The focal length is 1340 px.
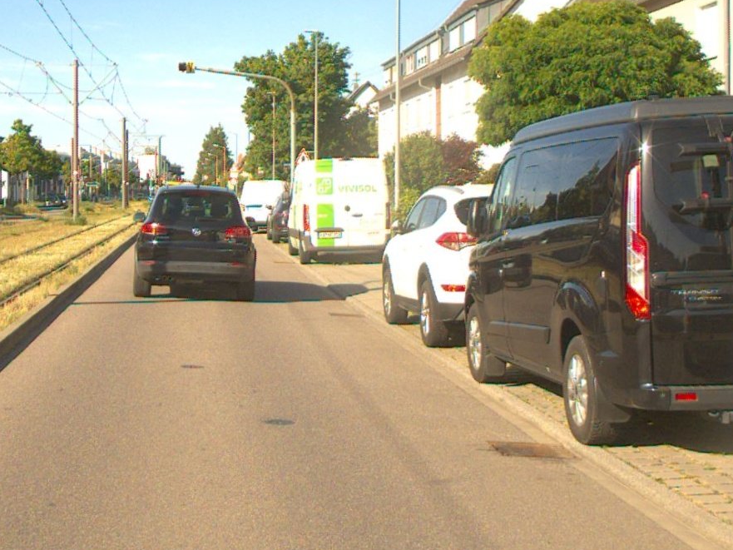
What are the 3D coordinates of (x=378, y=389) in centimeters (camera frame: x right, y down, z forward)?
(10, 89, 1119)

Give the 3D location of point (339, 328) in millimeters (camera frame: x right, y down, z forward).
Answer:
(-324, 615, 16380)

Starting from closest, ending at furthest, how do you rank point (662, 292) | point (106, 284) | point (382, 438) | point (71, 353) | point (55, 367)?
point (662, 292) < point (382, 438) < point (55, 367) < point (71, 353) < point (106, 284)

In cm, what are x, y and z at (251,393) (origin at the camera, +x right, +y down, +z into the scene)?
(-91, 89, 1062)

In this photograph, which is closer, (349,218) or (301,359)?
(301,359)

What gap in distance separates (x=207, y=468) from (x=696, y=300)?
2.95 meters

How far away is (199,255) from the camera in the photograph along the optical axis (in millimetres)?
19232

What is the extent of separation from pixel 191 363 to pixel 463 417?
3590mm

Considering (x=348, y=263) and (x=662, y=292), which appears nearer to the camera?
(x=662, y=292)

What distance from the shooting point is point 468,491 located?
7.45 meters

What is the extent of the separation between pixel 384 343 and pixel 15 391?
5.41 m

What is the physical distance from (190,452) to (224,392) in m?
2.61

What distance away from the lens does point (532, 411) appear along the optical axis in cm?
1019

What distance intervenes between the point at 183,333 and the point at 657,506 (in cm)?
857

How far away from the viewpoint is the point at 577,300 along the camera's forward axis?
29.2ft

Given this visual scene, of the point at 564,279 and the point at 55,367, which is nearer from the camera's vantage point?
the point at 564,279

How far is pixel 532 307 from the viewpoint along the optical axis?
33.2 ft

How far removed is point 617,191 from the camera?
329 inches

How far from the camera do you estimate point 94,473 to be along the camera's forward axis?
739cm

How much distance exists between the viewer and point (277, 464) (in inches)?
312

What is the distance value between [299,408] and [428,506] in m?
3.23

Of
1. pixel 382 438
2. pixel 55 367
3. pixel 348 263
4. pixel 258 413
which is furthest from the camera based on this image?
pixel 348 263

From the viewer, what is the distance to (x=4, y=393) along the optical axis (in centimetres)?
1013
